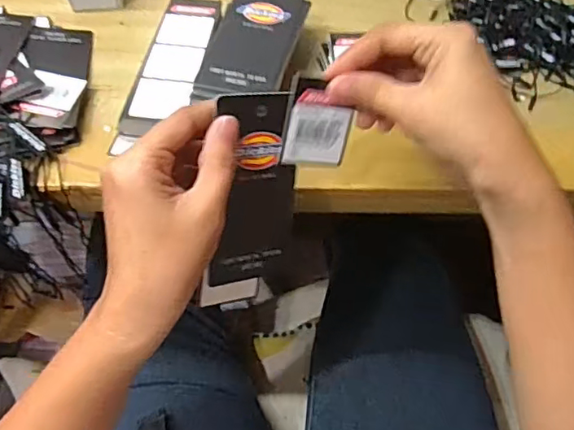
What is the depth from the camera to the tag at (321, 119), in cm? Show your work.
Edges: (319, 79), (319, 166)
Physical span across the line of sight: about 4.7 cm
Span in the image = 166 - 79 = 87 px
Focal length: about 550 px
Distance = focal length * physical span / span in the image = 550 * 4.7 / 87 = 29.7 cm
